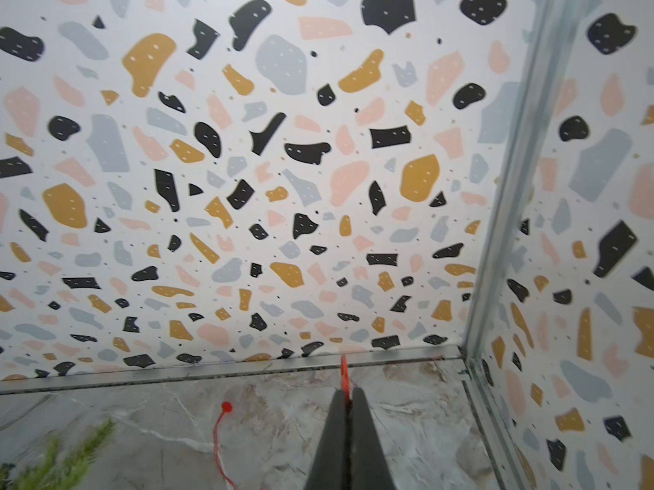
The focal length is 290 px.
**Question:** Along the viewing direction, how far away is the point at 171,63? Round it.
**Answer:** Depth: 34 centimeters.

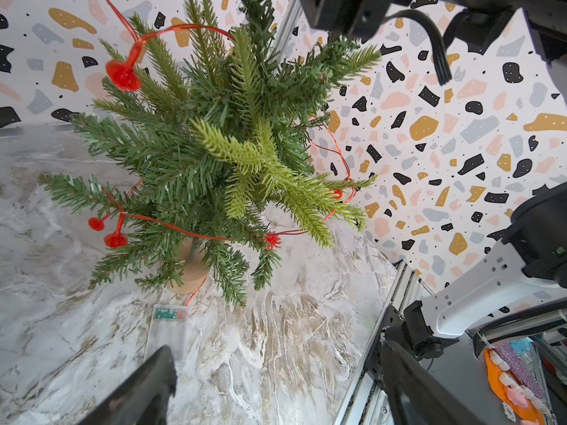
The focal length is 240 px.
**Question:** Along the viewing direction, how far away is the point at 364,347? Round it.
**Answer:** Depth: 51 centimeters.

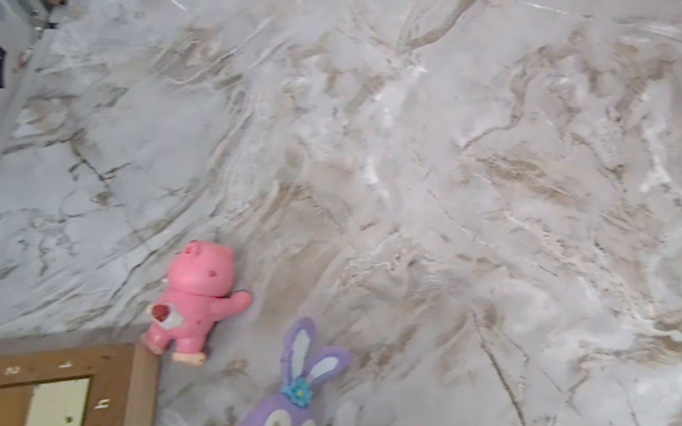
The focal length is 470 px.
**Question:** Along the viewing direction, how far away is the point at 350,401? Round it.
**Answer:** Depth: 26 centimeters.

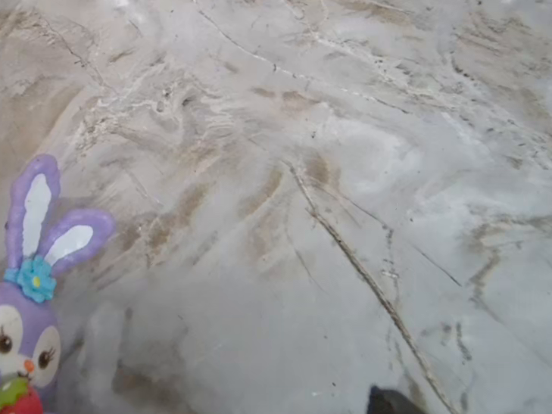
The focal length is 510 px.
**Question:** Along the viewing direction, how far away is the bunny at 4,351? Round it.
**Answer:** Depth: 13 centimeters.

